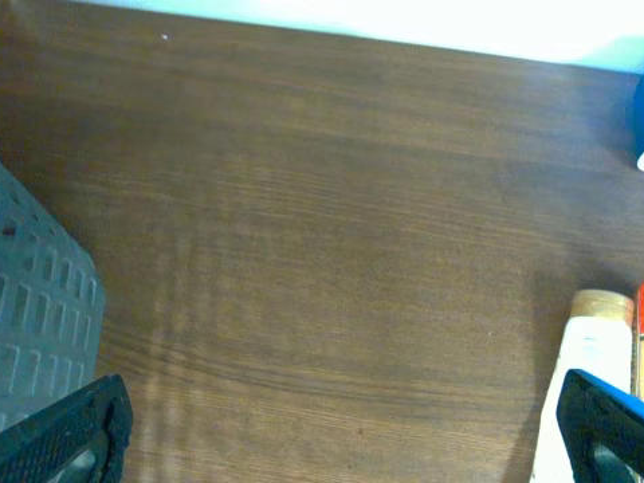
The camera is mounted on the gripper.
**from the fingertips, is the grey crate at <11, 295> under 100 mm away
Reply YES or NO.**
NO

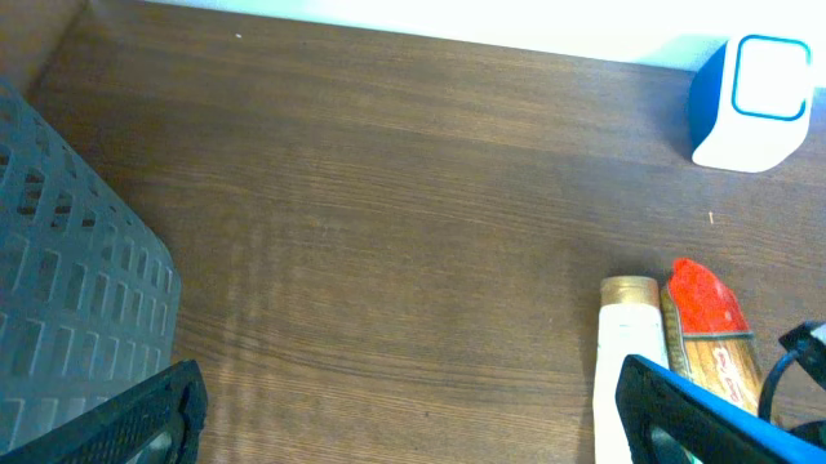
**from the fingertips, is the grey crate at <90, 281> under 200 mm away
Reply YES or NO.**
NO

